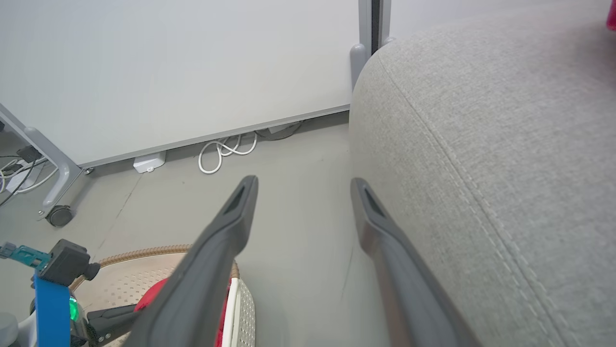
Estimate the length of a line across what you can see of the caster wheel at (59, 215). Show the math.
Physical size ≈ 6.8 cm
Opposite edges: (51, 224), (69, 206)
Size in the image = sqrt((69 - 51)^2 + (224 - 206)^2) = 25 px
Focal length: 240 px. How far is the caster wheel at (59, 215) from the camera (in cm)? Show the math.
Depth = focal length * physical size / size in the image = 240 * 6.8 / 25 = 65.3 cm
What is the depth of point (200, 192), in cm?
66.7
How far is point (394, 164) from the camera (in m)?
0.209
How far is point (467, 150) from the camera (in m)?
0.154
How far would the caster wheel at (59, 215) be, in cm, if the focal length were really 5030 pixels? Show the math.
Depth = focal length * physical size / size in the image = 5030 * 6.8 / 25 = 1368.2 cm
